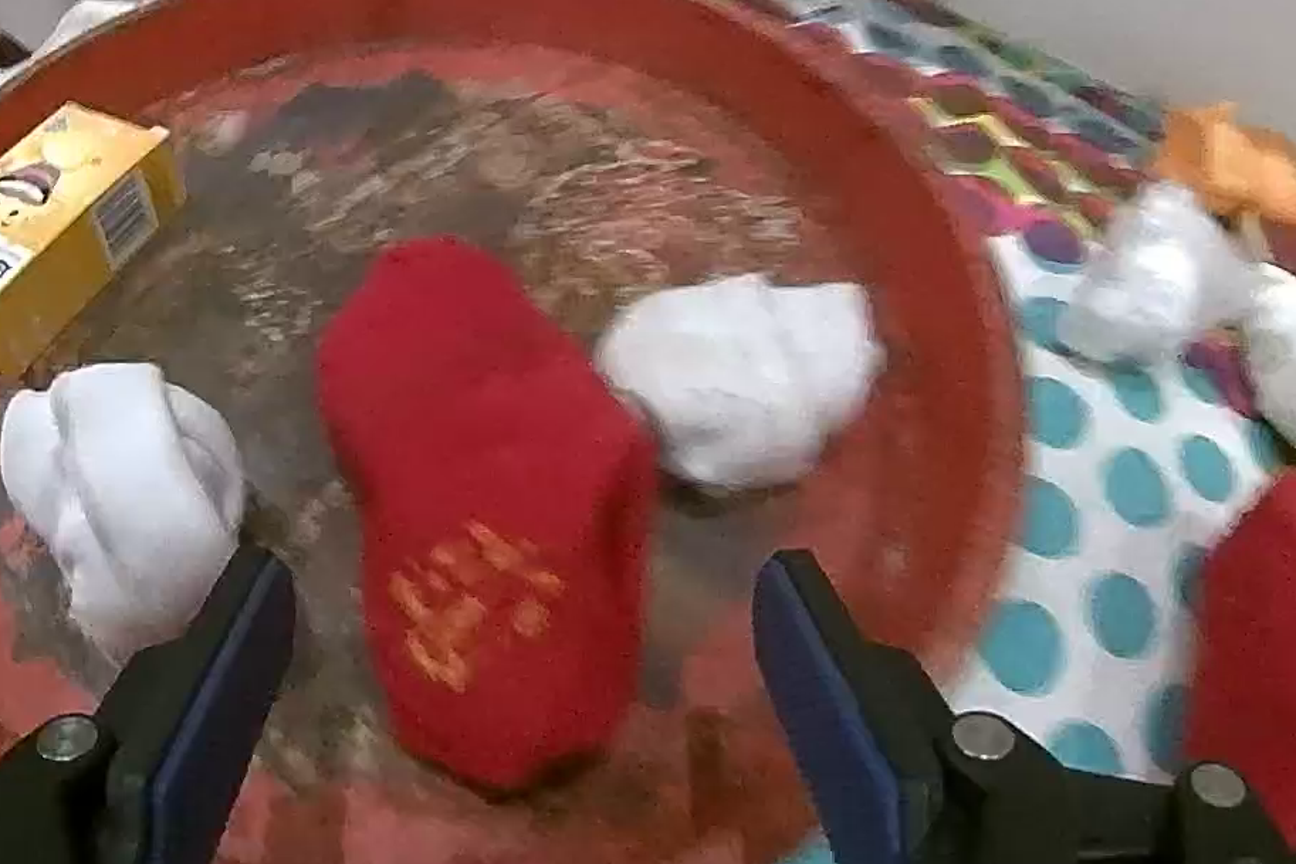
Which lies at the greater depth: the red sock at <504, 480> or the red tray? Answer: the red tray
Please work out how wide the red sock at <504, 480> is. Answer: 56 millimetres
